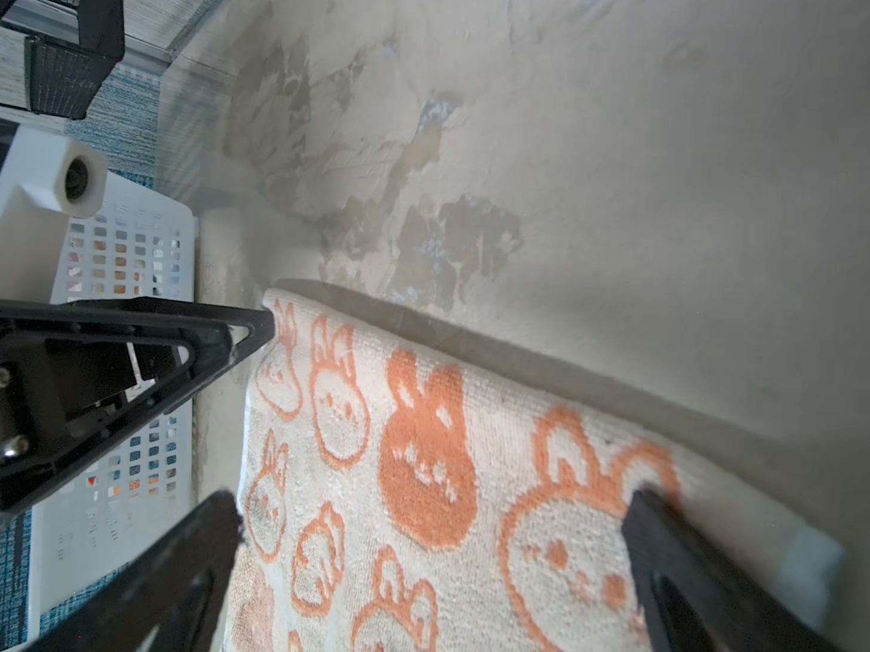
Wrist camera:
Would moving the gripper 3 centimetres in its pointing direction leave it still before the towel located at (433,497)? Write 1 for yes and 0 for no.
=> 1
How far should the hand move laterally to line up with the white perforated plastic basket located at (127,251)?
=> 25 centimetres to the left.
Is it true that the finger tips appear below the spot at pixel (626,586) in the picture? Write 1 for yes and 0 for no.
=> 0.
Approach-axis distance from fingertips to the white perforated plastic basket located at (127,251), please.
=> ~25 centimetres.
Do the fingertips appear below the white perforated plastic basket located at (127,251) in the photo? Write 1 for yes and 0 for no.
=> 1.
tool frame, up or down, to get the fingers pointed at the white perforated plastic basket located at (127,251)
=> Down.
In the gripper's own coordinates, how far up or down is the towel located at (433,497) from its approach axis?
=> 5 centimetres down.
